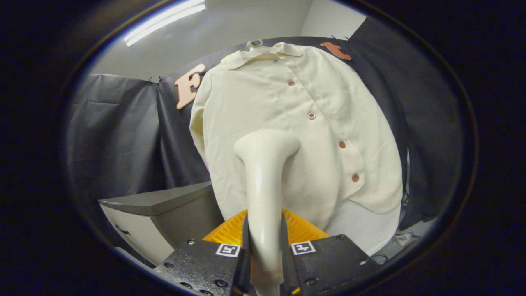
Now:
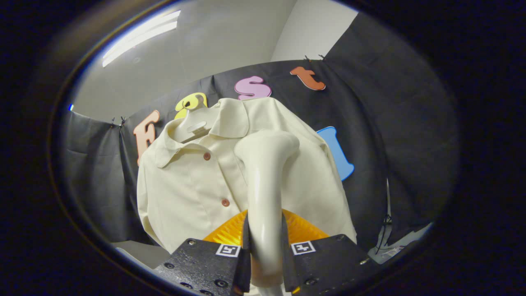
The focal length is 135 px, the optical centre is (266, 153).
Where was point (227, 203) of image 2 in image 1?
[291, 85]
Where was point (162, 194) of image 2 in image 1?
[230, 86]
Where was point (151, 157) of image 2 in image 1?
[219, 69]
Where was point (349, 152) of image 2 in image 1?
hidden
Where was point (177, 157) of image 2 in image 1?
[249, 64]
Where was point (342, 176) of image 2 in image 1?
hidden
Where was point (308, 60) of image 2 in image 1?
[335, 39]
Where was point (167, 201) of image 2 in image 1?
[234, 89]
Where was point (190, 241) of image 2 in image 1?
on the gripper
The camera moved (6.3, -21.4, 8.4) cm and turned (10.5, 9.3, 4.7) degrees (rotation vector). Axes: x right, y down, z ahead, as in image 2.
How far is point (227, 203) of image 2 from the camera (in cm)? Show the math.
In image 1: (291, 85)
Lens distortion: too large to triangulate
Estimated depth ≈ 20.1 cm
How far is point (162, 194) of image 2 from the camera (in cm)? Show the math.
In image 1: (230, 86)
Lens distortion: too large to triangulate
Estimated depth ≈ 19.7 cm
